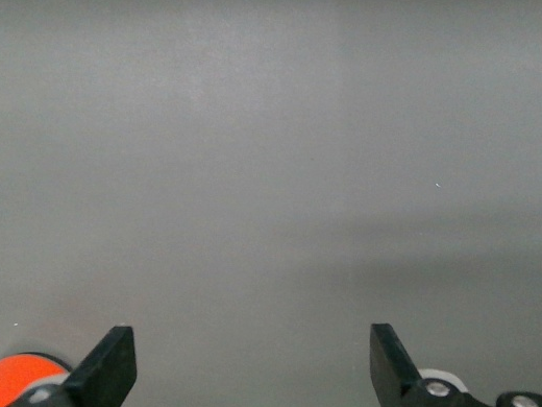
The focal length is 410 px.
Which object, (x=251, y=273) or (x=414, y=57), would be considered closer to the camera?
(x=414, y=57)

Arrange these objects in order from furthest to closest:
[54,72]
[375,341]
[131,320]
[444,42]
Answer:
[131,320]
[54,72]
[444,42]
[375,341]

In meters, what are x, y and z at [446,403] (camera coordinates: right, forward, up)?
(0.043, 0.099, -0.049)

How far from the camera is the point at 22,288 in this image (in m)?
0.673

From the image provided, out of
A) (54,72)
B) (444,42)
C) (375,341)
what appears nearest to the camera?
(375,341)

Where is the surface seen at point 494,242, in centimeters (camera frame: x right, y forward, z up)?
(34.0, 60.4, -5.9)

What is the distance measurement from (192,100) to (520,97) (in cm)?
47.2

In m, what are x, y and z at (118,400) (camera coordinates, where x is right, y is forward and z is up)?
(-0.051, 0.136, -0.066)

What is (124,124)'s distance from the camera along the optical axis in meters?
0.608

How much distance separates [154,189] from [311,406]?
44.2 cm

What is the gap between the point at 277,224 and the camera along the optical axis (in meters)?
0.621

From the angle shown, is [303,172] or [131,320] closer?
[303,172]

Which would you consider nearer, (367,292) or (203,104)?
(203,104)

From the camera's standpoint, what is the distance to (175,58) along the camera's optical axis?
58.4 cm

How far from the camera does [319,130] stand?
1.936 ft

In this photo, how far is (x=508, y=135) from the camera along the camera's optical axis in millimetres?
572

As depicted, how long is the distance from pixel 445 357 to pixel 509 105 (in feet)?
1.313

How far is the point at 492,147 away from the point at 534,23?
0.575ft

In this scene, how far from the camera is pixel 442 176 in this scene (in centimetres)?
59.1

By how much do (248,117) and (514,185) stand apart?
15.95 inches

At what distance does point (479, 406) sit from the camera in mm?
105

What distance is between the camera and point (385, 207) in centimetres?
60.5

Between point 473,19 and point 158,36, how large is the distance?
1.455 ft
